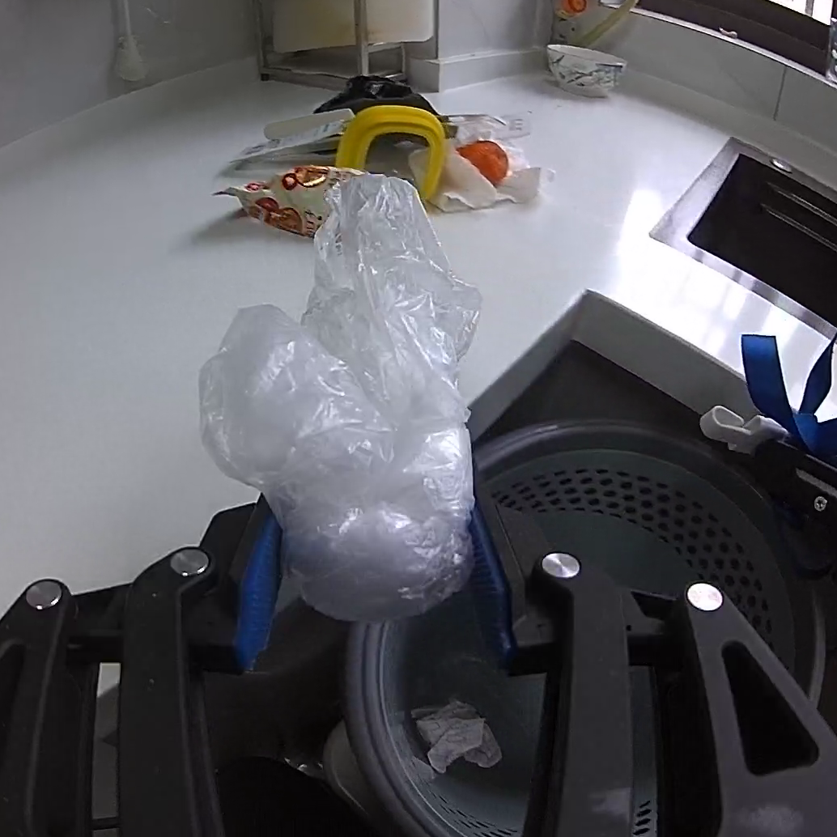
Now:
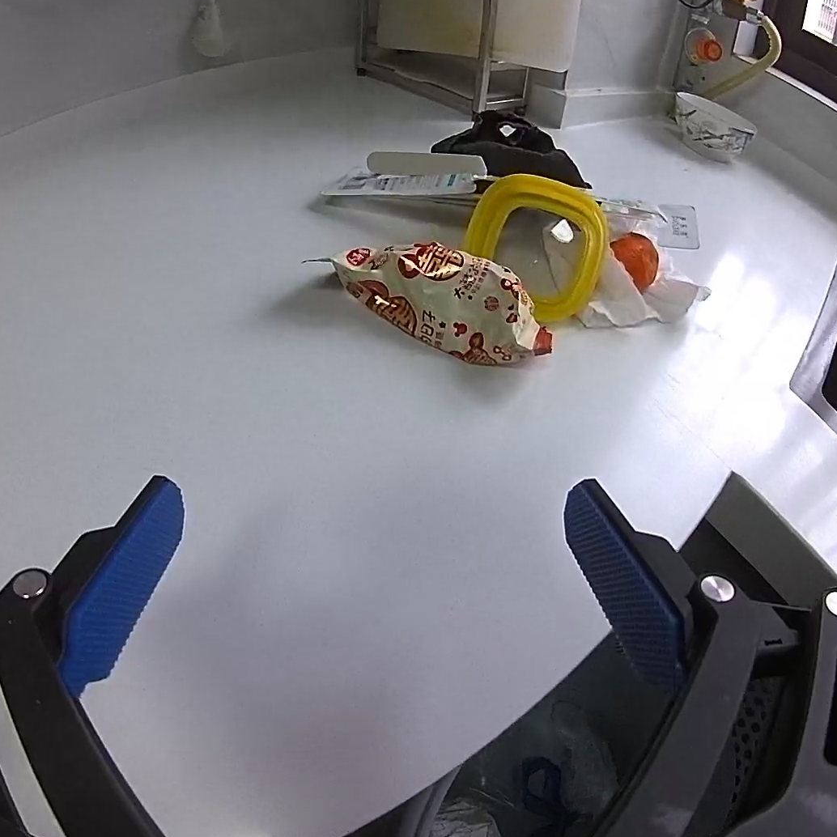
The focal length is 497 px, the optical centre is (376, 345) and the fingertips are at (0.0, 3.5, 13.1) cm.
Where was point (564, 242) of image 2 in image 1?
[417, 153]
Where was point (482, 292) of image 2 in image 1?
[349, 190]
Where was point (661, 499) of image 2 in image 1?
[518, 318]
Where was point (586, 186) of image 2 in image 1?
[429, 109]
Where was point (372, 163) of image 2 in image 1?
[268, 133]
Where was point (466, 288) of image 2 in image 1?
[335, 188]
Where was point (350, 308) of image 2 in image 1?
[255, 229]
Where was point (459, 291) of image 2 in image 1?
[329, 191]
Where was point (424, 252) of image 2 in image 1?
[300, 170]
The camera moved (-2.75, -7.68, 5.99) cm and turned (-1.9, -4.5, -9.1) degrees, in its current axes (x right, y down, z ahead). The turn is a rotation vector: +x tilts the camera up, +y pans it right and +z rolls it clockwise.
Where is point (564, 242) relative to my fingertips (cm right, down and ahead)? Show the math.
In image 1: (417, 153)
Lens distortion: small
With the camera's turn undone = (417, 153) rotated by (1.9, 4.5, 9.1) degrees = (489, 144)
Disparity in y = 144 - 242 = -98 px
Pixels from centre = 144 - 345 = -201 px
Depth = (focal length * move down - pixels from centre * move ahead) / disparity = (497 * (-7.68) - (-201) * 5.99) / (-98) = (-3816.96 - (-1203.99)) / (-98) = -2612.97 / (-98) = 26.7 cm
Right of the camera ≈ 10.8 cm
Down from the camera ≈ -5.9 cm
From the fingertips = (right, down, depth) - fingertips = (10.8, -5.9, 26.7) - (0.0, 3.5, 13.1) = (10.8, -9.4, 13.6) cm
Would closing now pinch that exact spot? no
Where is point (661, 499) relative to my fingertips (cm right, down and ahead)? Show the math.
In image 1: (518, 318)
Lens distortion: too large to triangulate
Depth by eye ≈ 17.4 cm
Right of the camera ≈ 11.8 cm
Down from the camera ≈ 6.4 cm
From the fingertips = (right, down, depth) - fingertips = (11.8, 6.4, 17.4) - (0.0, 3.5, 13.1) = (11.8, 2.9, 4.3) cm
Would closing now pinch that exact spot? no
